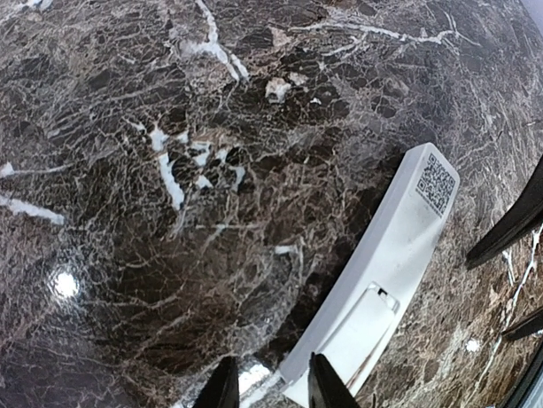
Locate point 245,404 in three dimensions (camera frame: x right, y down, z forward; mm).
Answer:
(-12, 98, 127)

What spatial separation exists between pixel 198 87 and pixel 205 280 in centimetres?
9.2

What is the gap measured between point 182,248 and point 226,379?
0.07 metres

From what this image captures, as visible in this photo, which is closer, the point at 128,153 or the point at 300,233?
the point at 128,153

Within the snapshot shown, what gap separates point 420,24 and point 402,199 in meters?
0.17

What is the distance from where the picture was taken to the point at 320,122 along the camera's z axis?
0.519ft

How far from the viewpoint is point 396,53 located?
7.37 inches

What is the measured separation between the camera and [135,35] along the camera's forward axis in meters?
0.13

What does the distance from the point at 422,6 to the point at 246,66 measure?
0.19 m

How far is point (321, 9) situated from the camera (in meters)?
0.17

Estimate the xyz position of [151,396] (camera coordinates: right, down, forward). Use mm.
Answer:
(-56, 89, 114)

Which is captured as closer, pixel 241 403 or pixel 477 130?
pixel 241 403

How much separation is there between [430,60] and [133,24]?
211 mm

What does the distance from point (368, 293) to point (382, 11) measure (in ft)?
0.66

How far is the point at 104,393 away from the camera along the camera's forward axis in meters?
0.11

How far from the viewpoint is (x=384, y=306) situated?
0.433ft

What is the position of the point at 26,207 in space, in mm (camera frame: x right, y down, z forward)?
(-112, 1, 108)

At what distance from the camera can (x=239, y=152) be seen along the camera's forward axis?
142 mm

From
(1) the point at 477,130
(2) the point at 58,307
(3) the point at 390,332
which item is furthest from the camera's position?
(1) the point at 477,130

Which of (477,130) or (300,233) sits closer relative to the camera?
(300,233)

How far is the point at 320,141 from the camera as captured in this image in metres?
0.16

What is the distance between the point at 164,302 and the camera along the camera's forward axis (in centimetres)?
12.3

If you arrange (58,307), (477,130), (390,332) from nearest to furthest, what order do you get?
(58,307) → (390,332) → (477,130)
